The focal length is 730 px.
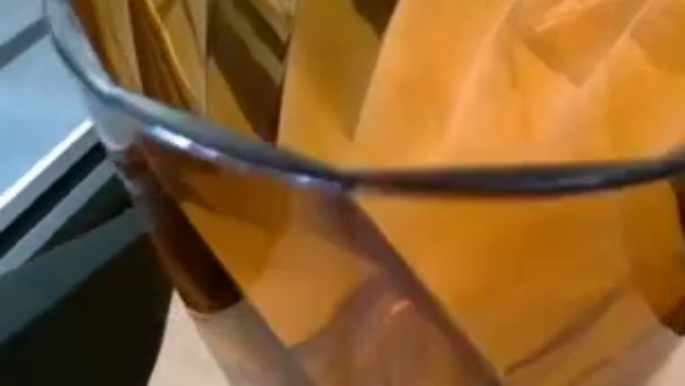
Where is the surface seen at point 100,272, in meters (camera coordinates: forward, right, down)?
(0.085, -0.027, 0.009)

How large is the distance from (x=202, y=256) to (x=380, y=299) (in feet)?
0.061

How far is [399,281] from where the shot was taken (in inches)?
2.51

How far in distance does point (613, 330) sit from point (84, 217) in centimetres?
16.4

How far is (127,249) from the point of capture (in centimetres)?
9.2

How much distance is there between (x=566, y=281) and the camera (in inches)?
2.48

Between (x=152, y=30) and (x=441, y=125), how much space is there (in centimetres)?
6.6

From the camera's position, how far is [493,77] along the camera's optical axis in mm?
144

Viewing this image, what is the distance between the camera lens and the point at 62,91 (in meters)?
1.717

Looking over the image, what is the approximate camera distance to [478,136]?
0.150m

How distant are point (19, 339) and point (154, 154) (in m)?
0.022

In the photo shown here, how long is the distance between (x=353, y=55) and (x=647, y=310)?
85 millimetres

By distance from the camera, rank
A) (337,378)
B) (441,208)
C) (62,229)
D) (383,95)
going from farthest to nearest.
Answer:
(62,229), (383,95), (337,378), (441,208)

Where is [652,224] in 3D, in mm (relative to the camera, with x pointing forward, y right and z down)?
(60, 26, 3)

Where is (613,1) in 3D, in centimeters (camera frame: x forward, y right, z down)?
(12.4, 4.8, -3.4)

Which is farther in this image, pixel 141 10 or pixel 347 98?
pixel 347 98

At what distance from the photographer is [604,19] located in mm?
127

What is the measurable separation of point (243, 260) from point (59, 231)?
5.69 inches

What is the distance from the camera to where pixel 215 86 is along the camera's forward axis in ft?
0.406

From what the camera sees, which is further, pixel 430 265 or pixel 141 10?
pixel 141 10

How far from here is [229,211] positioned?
0.065 m

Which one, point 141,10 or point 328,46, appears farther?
point 328,46

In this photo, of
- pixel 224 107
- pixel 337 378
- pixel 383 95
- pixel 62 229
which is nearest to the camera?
pixel 337 378
